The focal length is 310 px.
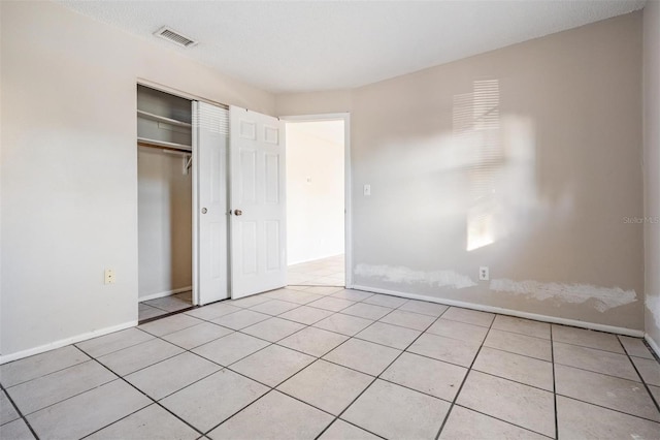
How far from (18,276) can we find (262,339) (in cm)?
160

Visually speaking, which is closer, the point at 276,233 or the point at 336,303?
the point at 336,303

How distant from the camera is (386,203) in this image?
135 inches

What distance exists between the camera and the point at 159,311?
289cm

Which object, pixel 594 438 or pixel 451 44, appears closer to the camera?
pixel 594 438

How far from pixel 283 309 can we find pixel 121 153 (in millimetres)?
1892

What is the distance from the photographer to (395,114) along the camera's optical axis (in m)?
3.33

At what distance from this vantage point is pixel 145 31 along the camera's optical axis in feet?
7.99

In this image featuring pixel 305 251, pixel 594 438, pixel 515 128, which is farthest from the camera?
pixel 305 251

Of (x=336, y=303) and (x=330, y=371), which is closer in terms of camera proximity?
(x=330, y=371)

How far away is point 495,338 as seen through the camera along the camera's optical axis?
7.29ft

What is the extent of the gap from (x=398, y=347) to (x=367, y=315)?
0.68m

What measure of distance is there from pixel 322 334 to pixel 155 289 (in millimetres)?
2139

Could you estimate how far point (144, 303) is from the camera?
3.16 meters

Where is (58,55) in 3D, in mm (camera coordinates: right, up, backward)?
(-1877, 1136, -2119)

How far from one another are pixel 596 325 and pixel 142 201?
4232 mm

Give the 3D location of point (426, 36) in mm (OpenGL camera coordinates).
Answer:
(799, 1516, -2541)

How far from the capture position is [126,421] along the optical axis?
134cm

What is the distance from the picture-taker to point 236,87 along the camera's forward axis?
338 centimetres

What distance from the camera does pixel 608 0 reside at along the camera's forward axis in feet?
6.81

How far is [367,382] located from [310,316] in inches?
44.1

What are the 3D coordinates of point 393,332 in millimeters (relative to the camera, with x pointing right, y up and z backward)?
(485, -856, -2346)

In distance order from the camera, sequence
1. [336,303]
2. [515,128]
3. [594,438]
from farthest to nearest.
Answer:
[336,303] > [515,128] > [594,438]
